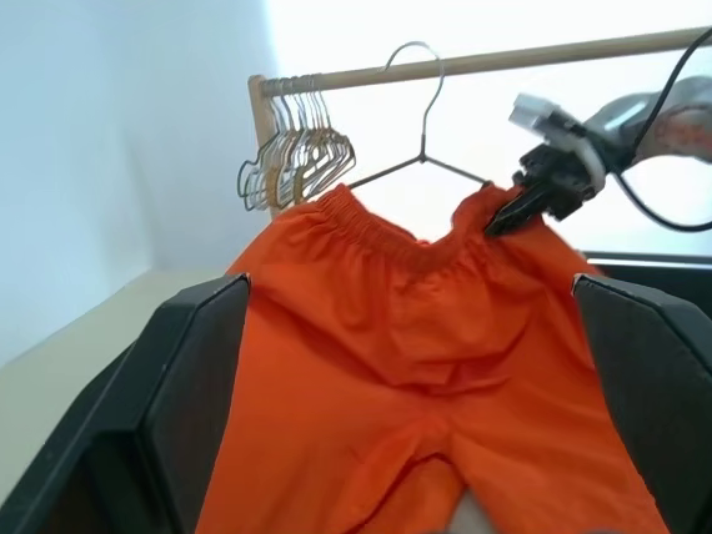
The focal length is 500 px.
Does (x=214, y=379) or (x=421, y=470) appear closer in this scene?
(x=214, y=379)

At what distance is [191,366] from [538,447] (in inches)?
13.40

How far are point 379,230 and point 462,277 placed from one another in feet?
0.28

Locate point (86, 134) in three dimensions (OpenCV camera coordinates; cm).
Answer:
(-44.1, -21.9, 80.7)

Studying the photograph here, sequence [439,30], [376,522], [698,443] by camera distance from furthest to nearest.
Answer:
1. [439,30]
2. [376,522]
3. [698,443]

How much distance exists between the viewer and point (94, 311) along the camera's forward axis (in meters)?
0.79

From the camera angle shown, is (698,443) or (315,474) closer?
(698,443)

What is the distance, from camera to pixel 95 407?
0.06 metres

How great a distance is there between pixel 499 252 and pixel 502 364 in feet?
0.32

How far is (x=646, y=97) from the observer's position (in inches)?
16.36

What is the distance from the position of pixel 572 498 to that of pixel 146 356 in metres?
0.32

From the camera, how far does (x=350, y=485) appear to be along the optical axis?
345 mm

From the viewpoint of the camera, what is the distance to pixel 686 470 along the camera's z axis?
7.0cm

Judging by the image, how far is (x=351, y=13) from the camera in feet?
2.69

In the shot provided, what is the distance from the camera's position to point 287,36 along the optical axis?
2.835ft

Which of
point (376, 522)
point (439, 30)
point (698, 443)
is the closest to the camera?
point (698, 443)

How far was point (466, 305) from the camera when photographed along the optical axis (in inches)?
16.67

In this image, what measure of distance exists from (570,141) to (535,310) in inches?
5.74

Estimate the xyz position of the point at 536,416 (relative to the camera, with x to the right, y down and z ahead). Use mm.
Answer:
(141, 117, 381)

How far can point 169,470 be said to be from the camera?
0.219 ft

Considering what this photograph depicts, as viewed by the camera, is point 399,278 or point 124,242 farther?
point 124,242

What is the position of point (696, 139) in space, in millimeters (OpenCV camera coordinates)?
(284, -107, 401)
